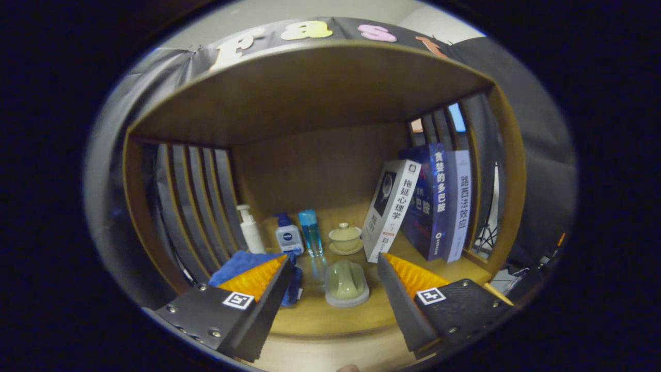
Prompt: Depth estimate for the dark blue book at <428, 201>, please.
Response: 277mm.

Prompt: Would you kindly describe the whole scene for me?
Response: A fisheye view shows a wooden shelf unit with slatted sides, holding a few bottles, a lidded bowl, a blue cloth and some books with Chinese text on their spines. Two gripper fingers with orange ribbed pads and black-and-white markers reach in from the bottom. Colourful letters are fixed above the shelf, and dark fabric hangs around it.

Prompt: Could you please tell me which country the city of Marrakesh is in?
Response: Marrakesh is in Morocco.

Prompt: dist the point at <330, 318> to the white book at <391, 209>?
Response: 239mm.

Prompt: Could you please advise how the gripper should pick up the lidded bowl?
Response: Grip it gently around the body of the bowl and keep it level, as the lid looks loose and could slide off.

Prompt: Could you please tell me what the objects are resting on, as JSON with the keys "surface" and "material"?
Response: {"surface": "shelf", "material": "wood"}

